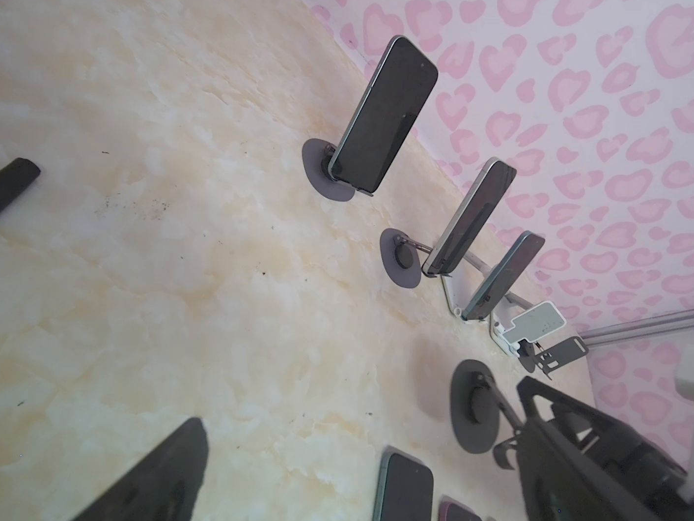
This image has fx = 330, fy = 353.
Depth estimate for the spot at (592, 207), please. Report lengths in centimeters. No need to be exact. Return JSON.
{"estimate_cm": 65}

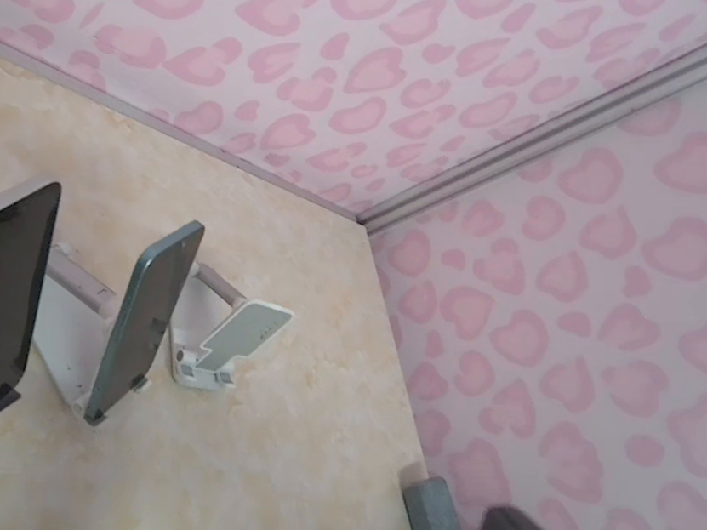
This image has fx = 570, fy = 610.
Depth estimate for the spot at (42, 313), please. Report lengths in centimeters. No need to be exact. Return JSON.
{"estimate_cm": 39}

